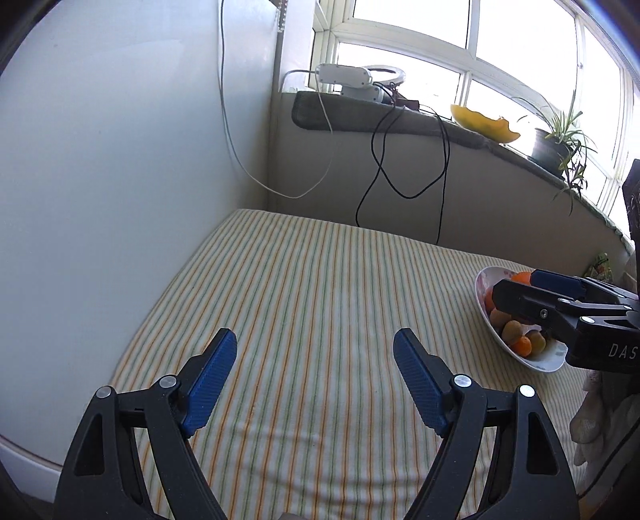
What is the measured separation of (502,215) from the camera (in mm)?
478

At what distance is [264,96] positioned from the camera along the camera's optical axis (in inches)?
14.84

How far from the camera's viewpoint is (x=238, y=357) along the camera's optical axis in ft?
0.62

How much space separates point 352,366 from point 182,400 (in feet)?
0.52

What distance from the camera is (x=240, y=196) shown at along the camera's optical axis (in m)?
0.40

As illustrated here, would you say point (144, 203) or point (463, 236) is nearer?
point (144, 203)

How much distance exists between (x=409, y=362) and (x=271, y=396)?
120mm

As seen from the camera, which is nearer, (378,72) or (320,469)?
(320,469)

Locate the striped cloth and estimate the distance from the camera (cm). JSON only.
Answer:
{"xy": [320, 288], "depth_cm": 26.3}

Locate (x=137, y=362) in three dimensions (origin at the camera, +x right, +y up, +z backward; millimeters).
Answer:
(-156, -85, -162)

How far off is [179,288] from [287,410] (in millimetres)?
168

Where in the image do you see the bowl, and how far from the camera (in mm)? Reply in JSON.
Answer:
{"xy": [482, 294], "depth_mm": 250}

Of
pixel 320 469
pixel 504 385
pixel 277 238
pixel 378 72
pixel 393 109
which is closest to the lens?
pixel 320 469

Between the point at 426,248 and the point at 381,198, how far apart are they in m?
0.21

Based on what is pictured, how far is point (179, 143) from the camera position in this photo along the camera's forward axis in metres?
0.20

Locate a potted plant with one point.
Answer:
(556, 144)

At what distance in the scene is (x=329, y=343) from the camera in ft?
0.69

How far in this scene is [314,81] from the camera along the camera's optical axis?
44.8 centimetres

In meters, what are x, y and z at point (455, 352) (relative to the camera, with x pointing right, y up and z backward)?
(0.144, -0.089, -0.211)

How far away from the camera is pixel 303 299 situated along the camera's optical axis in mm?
248
